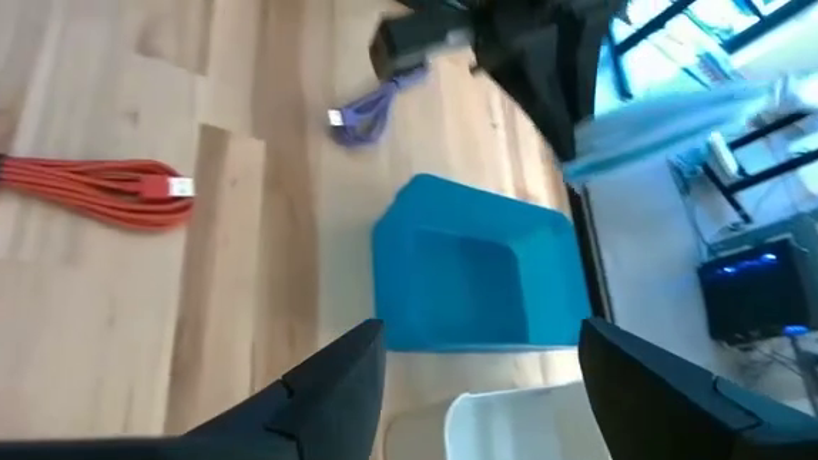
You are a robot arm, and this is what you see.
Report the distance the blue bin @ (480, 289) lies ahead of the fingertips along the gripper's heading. I'd say 0.289 metres.
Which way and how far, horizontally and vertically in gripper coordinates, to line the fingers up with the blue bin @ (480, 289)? The gripper should go 0.019 metres right and 0.120 metres down.
